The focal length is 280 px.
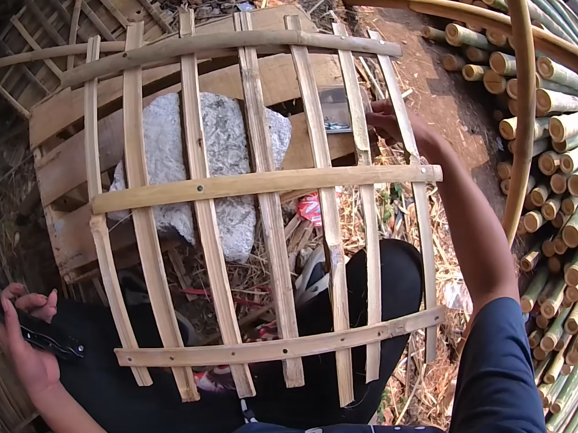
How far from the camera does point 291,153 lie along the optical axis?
436 mm

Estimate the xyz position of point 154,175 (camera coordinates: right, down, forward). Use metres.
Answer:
(-0.157, -0.049, 0.296)

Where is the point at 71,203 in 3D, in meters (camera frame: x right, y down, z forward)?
(-0.362, -0.025, 0.361)

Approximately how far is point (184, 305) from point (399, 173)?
621mm

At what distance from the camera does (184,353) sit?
11.03 inches

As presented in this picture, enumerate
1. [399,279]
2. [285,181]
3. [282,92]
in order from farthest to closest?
[282,92], [399,279], [285,181]

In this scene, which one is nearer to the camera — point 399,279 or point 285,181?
point 285,181

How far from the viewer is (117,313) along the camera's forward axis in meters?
0.27

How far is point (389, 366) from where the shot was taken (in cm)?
36.0

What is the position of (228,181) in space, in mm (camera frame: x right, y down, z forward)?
(-66, -39, 298)

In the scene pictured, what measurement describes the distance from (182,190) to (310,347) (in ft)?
0.77

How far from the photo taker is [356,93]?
0.35 meters

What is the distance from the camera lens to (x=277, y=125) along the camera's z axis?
33.2 cm

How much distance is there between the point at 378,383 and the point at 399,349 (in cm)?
6.1

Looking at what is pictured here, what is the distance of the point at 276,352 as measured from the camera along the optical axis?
0.30 meters

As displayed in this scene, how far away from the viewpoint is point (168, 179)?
29.9cm

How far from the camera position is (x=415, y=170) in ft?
1.14

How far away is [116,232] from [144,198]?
11.8 centimetres

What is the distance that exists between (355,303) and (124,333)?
0.950 ft

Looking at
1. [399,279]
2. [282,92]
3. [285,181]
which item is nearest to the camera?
[285,181]

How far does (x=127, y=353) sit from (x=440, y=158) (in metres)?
0.50
